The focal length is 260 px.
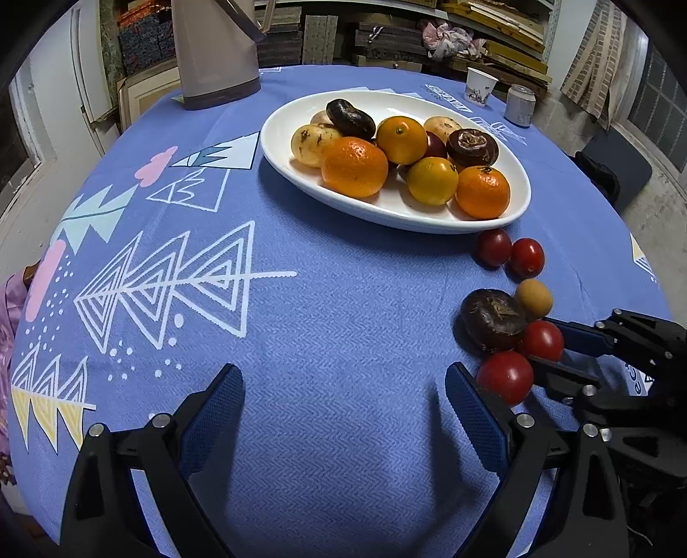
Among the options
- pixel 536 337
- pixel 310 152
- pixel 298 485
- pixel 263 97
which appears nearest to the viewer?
pixel 298 485

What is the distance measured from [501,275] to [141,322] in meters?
0.250

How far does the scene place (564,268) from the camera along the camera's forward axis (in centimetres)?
18.2

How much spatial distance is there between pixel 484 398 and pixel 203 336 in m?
0.140

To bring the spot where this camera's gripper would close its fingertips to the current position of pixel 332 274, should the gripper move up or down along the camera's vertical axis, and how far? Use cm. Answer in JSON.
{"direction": "up", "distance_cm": 4.6}

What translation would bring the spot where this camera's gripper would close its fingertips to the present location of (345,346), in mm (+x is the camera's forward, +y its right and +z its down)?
(6, 1, -6)

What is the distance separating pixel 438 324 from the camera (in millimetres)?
147

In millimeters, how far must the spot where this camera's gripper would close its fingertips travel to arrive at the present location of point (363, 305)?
35

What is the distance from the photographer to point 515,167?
208 mm

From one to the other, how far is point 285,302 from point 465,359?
10.7 centimetres

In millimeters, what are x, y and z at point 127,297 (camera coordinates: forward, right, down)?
(139, -152, 3)

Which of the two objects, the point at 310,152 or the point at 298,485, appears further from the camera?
the point at 310,152

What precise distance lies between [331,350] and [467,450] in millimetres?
91

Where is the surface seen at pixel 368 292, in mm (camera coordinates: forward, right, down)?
(154, 14, 0)

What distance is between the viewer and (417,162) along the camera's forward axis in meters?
0.169

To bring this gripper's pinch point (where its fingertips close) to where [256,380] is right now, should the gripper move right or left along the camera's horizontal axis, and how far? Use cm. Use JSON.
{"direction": "left", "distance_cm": 4.4}

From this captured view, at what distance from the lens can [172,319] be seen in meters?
0.135

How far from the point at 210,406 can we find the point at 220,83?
1.597 feet

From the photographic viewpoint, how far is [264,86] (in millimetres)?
382

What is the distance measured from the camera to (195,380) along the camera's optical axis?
0.389 feet

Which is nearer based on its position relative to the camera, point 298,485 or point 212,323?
point 298,485

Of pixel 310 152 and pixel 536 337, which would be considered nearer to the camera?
pixel 536 337

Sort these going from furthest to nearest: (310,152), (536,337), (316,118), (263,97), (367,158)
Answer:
1. (263,97)
2. (316,118)
3. (310,152)
4. (367,158)
5. (536,337)

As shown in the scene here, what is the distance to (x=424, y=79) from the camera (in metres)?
0.496

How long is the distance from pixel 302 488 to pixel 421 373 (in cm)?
8.4

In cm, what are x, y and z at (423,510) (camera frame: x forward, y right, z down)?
(9.1, 3.8, 10.5)

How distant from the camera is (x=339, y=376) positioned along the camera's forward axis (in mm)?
128
